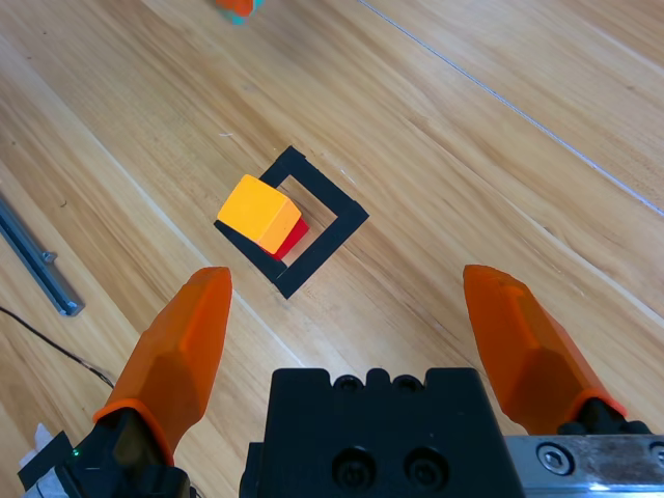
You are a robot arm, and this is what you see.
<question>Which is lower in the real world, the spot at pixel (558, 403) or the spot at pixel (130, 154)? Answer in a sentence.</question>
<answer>The spot at pixel (130, 154) is lower.</answer>
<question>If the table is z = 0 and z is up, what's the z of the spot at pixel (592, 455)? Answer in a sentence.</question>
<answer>Its height is 255 mm.</answer>
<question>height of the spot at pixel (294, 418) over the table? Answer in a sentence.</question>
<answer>It's 265 mm up.</answer>
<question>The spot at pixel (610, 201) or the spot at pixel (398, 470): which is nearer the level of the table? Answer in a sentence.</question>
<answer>The spot at pixel (610, 201) is lower.</answer>
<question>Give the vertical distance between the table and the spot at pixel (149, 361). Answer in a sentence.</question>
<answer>It's 253 mm up.</answer>
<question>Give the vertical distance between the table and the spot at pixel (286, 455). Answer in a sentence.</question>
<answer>Its height is 270 mm.</answer>
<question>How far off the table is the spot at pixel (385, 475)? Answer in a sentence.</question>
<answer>Its height is 270 mm.</answer>
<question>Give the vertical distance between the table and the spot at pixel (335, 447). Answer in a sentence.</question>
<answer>It's 268 mm up.</answer>
